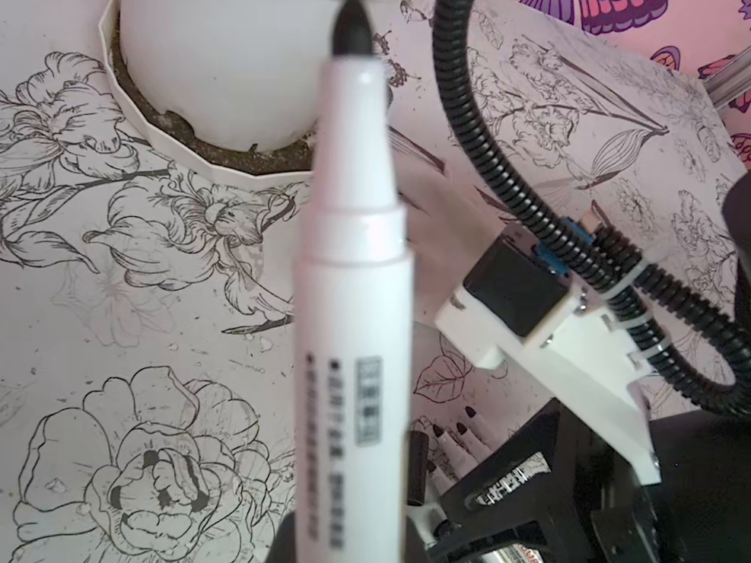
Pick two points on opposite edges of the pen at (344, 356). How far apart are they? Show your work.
Physical size ≈ 1.3 cm
Edge pixels: (295, 356), (409, 356)
Size in the image = 409 − 295 = 114 px
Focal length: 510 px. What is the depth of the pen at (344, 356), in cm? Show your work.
Distance from the camera = focal length × physical size / size in the image = 510 × 1.3 / 114 = 5.8 cm
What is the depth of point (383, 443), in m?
0.057
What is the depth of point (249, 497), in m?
0.241
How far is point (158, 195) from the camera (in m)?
0.283
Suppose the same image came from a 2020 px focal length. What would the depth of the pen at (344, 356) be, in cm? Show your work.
Distance from the camera = focal length × physical size / size in the image = 2020 × 1.3 / 114 = 23.0 cm
